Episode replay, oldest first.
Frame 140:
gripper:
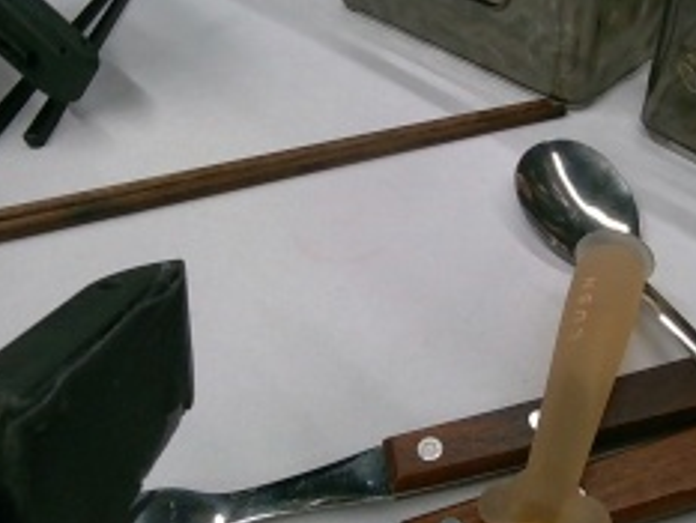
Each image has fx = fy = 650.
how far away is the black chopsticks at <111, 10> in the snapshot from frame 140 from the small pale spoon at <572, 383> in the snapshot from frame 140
12.3 inches or so.
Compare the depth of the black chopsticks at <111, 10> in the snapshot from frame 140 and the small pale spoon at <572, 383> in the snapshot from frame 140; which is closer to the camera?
The closer one is the small pale spoon.
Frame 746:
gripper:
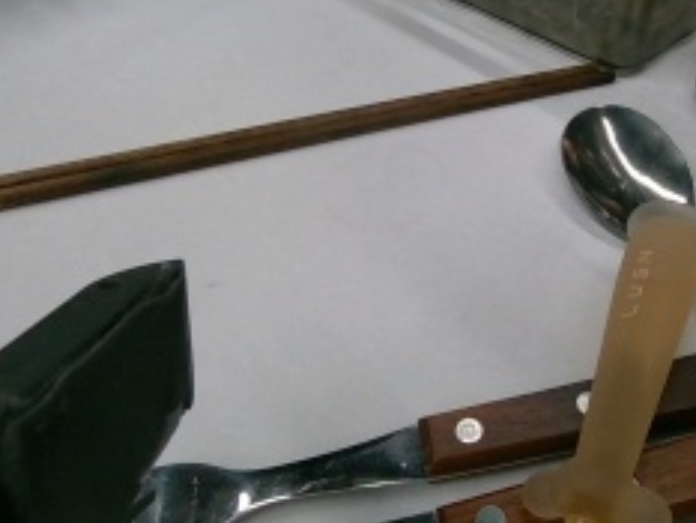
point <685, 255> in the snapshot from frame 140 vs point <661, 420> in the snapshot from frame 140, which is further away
Point <685, 255> in the snapshot from frame 140 is the more distant one.
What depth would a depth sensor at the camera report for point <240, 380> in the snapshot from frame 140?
It's 7.0 inches away.
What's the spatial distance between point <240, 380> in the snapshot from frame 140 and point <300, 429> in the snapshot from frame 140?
About 0.9 inches, straight-line.
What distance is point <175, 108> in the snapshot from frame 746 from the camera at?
Somewhere near 9.9 inches.
